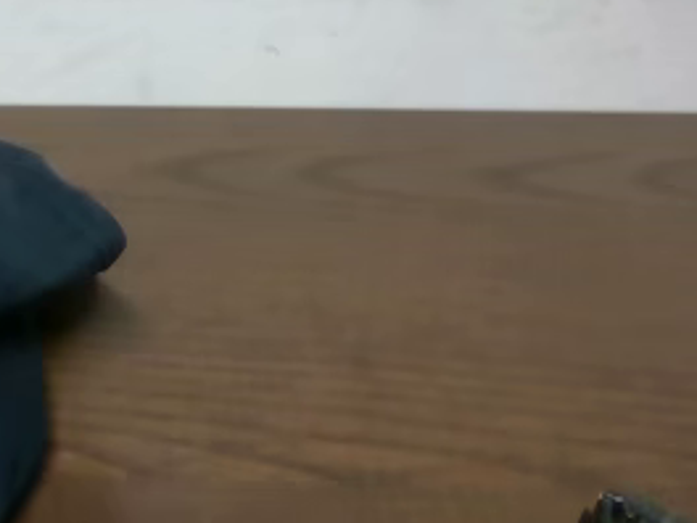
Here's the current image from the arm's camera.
What's the additional depth of the point at (x=508, y=154) compared with the point at (x=632, y=437) in meters? Use a full sentence. Answer: From the viewpoint, the point at (x=508, y=154) is farther than the point at (x=632, y=437) by approximately 0.211 m.
What's the additional depth of the point at (x=658, y=270) compared with the point at (x=135, y=384) in meters? Use a full sentence. Answer: From the viewpoint, the point at (x=658, y=270) is farther than the point at (x=135, y=384) by approximately 0.119 m.
What's the additional depth of the point at (x=159, y=207) compared with the point at (x=341, y=458) in meters? Use a full sentence. Answer: From the viewpoint, the point at (x=159, y=207) is farther than the point at (x=341, y=458) by approximately 0.148 m.
Find out if the point at (x=167, y=392) is farther than 0.88 m from the camera Answer: no
What's the distance between the point at (x=508, y=154) and the point at (x=159, y=207) in meters? Use a full sentence. Answer: The distance from the point at (x=508, y=154) to the point at (x=159, y=207) is 0.232 m.
